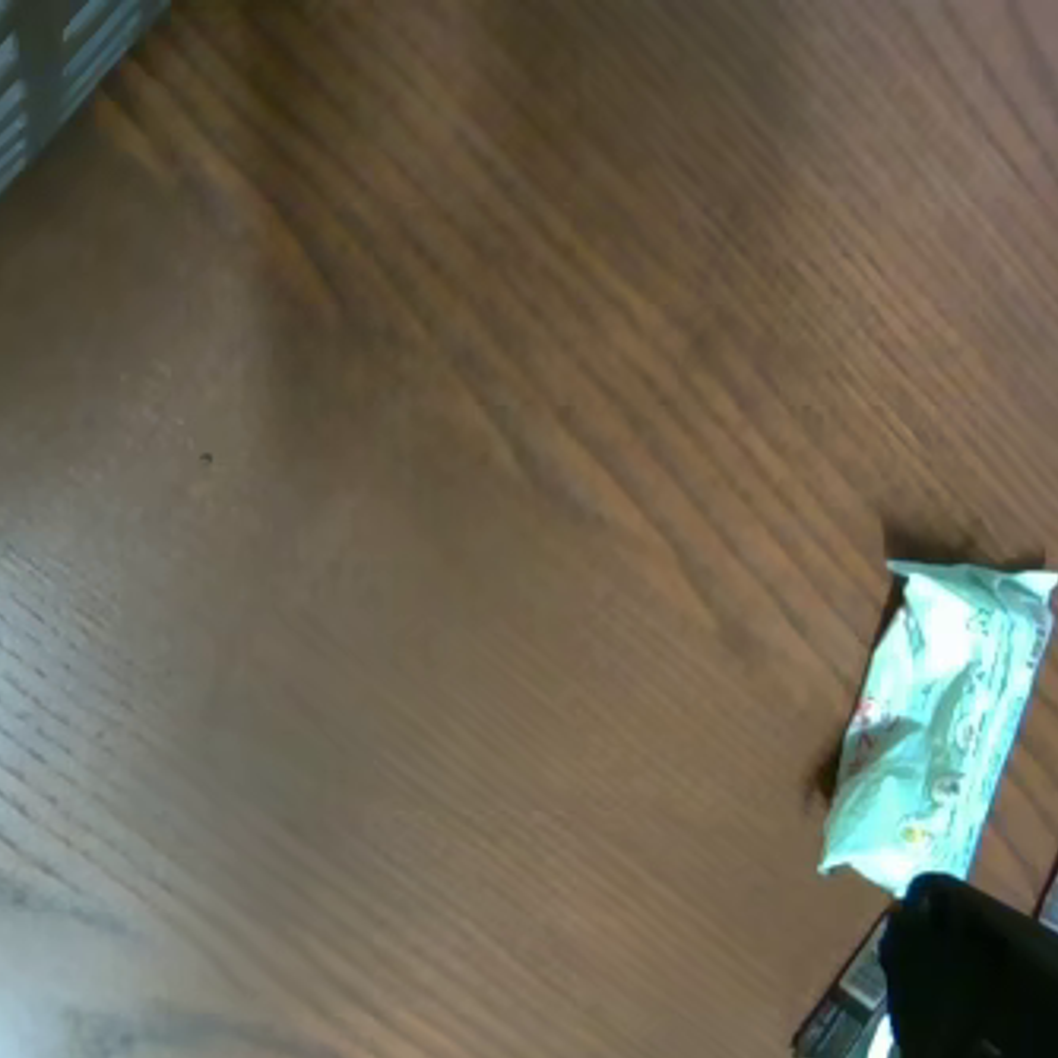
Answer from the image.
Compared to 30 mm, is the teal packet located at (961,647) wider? yes
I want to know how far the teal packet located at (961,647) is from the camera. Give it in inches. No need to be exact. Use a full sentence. From where the picture was taken, the teal packet located at (961,647) is about 13 in away.
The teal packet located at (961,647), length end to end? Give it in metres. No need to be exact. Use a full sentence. The maximum extent of the teal packet located at (961,647) is roughly 0.11 m.
